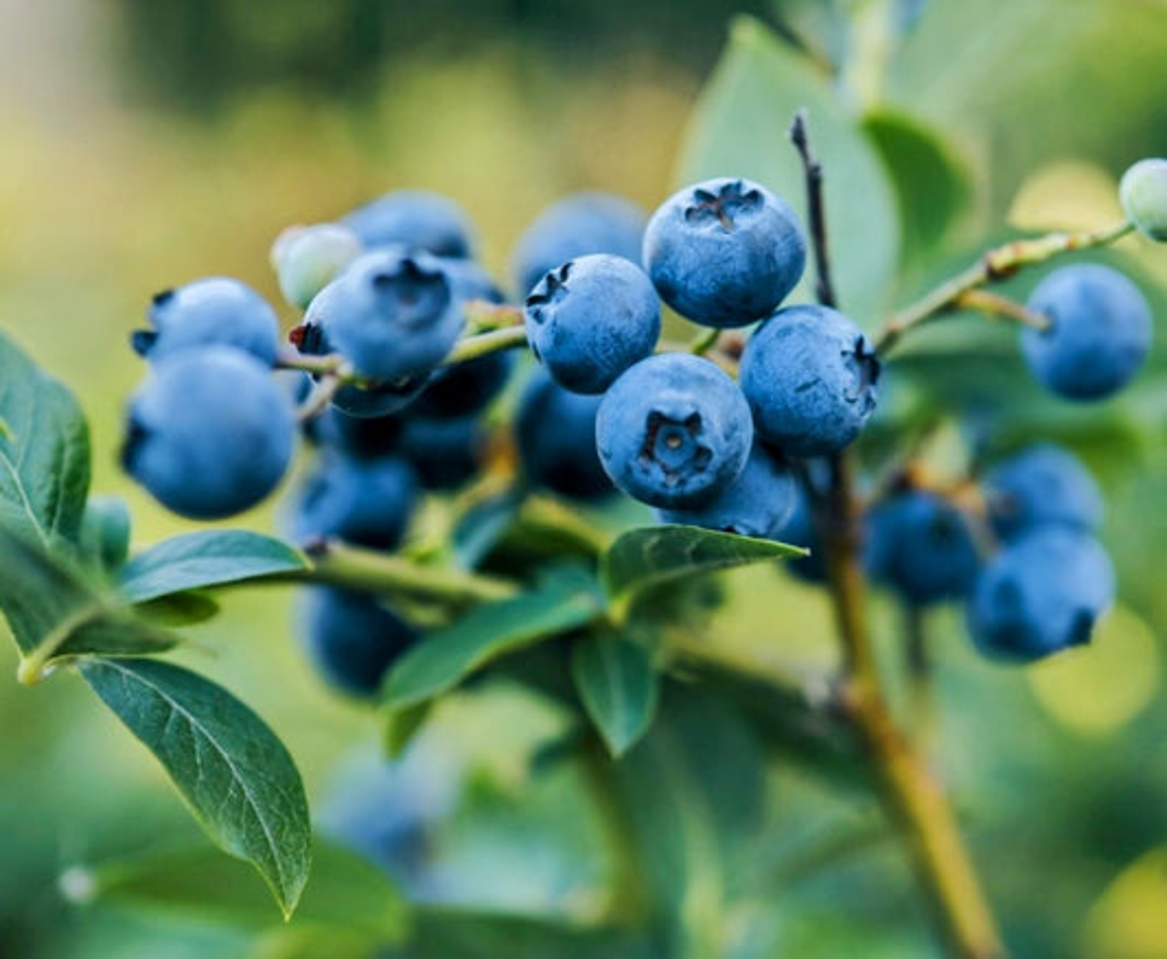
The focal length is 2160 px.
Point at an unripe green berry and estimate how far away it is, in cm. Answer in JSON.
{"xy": [312, 259], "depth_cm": 21.7}
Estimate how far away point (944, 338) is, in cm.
27.9
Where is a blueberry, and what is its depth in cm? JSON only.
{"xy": [209, 432], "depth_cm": 19.3}
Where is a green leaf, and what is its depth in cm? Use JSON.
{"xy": [241, 892], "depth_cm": 27.2}
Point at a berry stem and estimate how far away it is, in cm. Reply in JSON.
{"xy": [992, 274], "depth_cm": 23.4}
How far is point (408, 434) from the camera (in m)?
0.262
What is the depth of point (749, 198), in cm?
21.1
